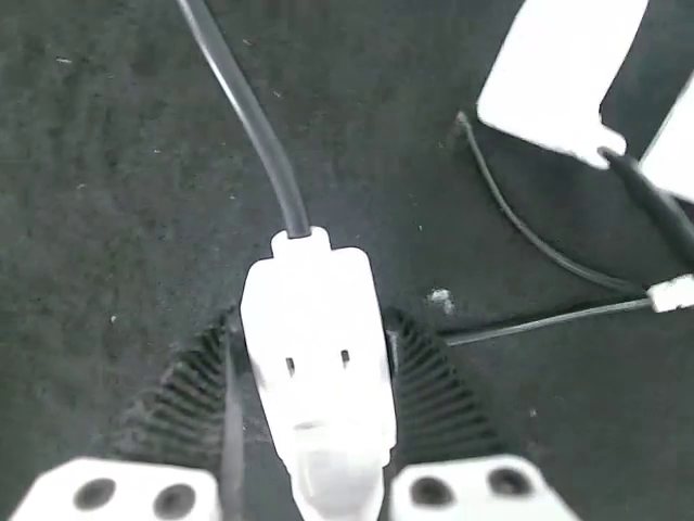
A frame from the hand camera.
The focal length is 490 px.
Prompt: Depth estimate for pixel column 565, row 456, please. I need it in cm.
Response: 20.9 cm.

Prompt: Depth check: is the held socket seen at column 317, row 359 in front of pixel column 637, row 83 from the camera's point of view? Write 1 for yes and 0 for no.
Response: 1

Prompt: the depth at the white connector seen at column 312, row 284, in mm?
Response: 113 mm.

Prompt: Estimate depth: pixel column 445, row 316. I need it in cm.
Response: 18.9 cm.

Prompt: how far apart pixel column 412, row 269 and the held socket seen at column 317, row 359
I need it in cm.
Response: 7.9 cm.

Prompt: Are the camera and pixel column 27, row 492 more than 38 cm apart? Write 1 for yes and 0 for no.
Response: 0

